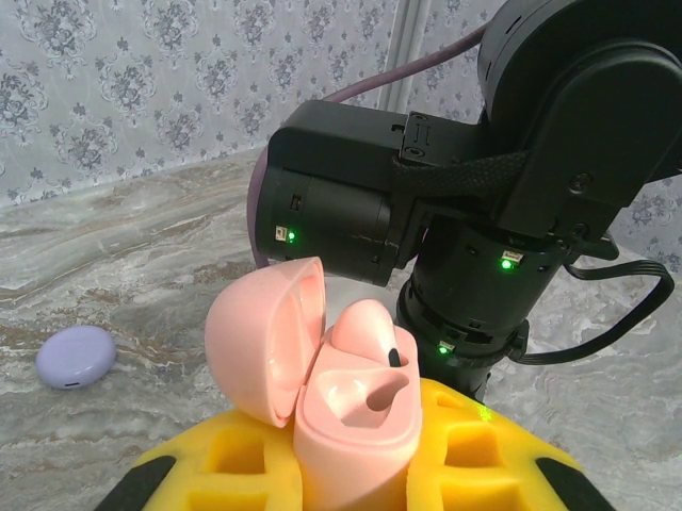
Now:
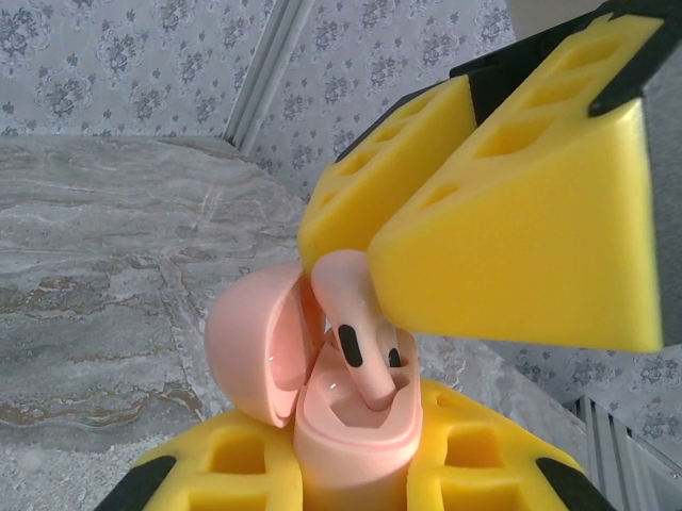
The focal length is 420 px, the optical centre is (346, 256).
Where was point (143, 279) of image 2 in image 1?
hidden
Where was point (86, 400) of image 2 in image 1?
hidden
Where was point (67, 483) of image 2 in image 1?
hidden
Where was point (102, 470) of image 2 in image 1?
hidden
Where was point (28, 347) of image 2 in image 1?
hidden
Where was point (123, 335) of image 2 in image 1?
hidden
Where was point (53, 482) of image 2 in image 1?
hidden
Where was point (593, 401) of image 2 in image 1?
out of view
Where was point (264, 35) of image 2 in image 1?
[397, 15]
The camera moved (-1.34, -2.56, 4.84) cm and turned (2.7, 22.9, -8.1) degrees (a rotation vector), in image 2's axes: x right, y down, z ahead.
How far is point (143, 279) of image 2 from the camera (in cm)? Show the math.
In image 1: hidden, so can't triangulate
Estimated depth ≈ 37.5 cm
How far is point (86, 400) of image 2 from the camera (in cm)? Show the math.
In image 1: hidden, so can't triangulate
Estimated depth ≈ 26.8 cm
